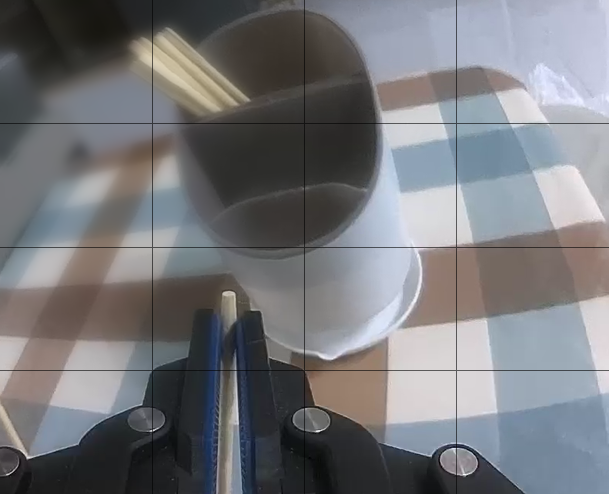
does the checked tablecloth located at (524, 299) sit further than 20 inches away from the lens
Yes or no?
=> no
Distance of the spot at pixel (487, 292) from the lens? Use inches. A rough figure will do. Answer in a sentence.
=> Its depth is about 11 inches.
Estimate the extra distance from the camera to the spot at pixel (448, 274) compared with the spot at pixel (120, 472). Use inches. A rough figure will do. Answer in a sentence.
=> I'd say 10 inches.
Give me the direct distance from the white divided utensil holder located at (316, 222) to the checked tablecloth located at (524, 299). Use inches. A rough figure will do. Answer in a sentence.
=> That's roughly 6 inches.
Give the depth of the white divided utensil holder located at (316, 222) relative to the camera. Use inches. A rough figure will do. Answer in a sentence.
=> The white divided utensil holder located at (316, 222) sits about 9 inches away.
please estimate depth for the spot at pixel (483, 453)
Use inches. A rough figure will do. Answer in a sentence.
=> It's roughly 9 inches from the lens.
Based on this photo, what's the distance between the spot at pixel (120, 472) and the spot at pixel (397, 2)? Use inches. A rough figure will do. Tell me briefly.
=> 71 inches or so.
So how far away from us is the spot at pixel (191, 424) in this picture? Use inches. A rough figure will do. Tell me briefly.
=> Close to 3 inches.
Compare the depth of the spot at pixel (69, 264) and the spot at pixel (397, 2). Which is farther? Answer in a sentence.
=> The more distant is the spot at pixel (397, 2).
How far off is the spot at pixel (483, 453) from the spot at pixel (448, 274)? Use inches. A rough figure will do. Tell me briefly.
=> About 5 inches apart.
